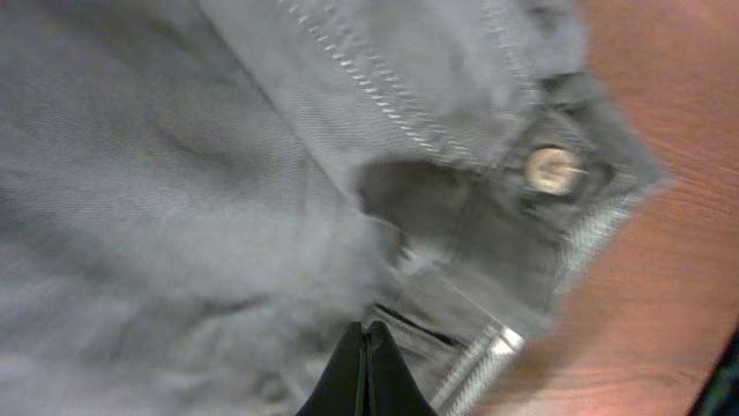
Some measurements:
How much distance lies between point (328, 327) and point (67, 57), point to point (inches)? 5
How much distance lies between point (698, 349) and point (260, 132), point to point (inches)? 18
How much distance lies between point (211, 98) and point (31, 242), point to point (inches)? 3
